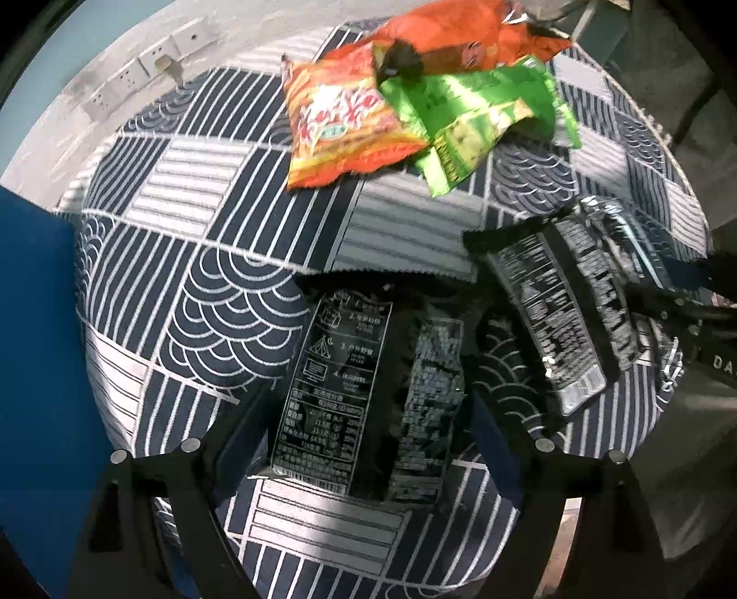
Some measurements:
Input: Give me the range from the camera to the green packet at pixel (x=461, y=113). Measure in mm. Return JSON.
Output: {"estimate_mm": 120}
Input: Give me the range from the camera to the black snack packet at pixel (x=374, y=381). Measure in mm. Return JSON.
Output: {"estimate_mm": 104}
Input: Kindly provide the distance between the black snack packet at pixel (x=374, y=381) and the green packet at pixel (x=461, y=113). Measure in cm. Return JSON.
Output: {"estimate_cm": 14.3}
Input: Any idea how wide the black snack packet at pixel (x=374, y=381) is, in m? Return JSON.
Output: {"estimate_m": 0.068}
